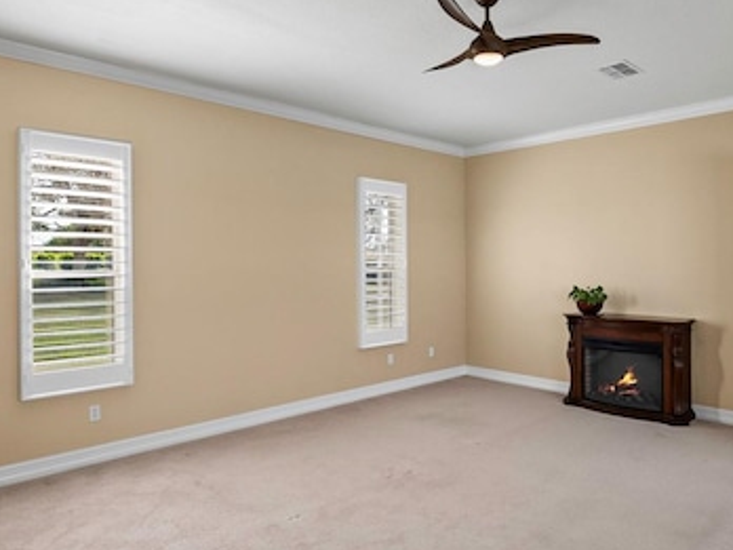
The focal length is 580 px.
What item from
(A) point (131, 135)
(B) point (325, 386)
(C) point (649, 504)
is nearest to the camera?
(C) point (649, 504)

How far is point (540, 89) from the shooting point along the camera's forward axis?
4847 millimetres

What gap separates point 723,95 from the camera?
4.83 meters

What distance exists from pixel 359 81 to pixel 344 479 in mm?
3075

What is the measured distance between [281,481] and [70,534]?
120 centimetres

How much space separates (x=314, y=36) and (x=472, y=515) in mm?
3156

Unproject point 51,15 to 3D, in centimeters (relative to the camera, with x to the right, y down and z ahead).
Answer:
(-184, -154, 380)

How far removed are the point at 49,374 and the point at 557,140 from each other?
5.23 m

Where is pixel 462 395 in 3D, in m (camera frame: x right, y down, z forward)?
(1.08, 1.32, 6.24)

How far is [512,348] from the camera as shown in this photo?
681 cm

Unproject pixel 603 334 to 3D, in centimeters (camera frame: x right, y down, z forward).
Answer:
(234, 58, 542)

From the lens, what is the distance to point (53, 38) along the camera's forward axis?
4.19m

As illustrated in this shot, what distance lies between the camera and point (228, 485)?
3945 millimetres

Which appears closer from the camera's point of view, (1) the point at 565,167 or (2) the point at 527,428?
(2) the point at 527,428

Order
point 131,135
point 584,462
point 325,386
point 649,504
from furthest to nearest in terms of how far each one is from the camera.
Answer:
point 325,386
point 131,135
point 584,462
point 649,504

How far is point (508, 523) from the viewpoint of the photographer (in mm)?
3150

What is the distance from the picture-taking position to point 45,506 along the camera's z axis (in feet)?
12.4

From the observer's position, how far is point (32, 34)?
4.11 metres

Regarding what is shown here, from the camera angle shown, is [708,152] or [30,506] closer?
[30,506]

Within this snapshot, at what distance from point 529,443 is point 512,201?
3218 millimetres

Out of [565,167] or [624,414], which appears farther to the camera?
[565,167]

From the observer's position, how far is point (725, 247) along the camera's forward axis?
495 cm

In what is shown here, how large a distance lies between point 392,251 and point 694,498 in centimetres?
399
